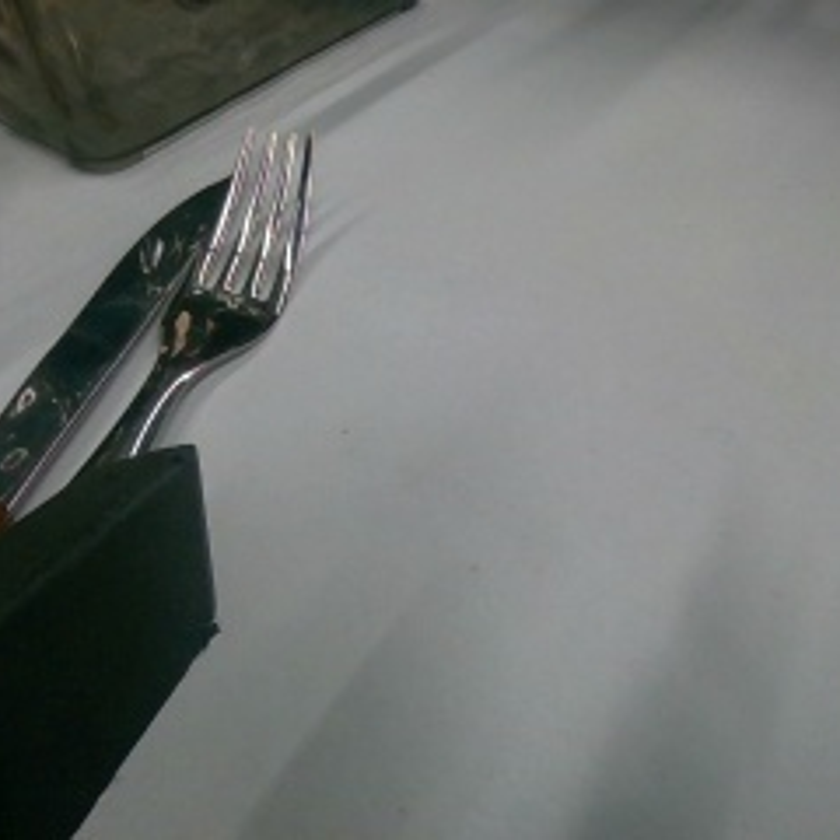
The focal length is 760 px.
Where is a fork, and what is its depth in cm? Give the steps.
Pixel: (222, 316)
Edges: (180, 294), (262, 334)
Span in the image = √((262 - 180)² + (334 - 294)²) = 91 px
Physical span ≈ 2.2 cm
Depth = focal length · physical span / span in the image = 760 · 2.2 / 91 = 18.4 cm
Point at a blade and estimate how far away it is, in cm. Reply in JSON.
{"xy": [50, 400], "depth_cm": 14.8}
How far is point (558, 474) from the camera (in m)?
0.156
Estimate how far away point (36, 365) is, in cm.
15.3
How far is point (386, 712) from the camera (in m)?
0.123
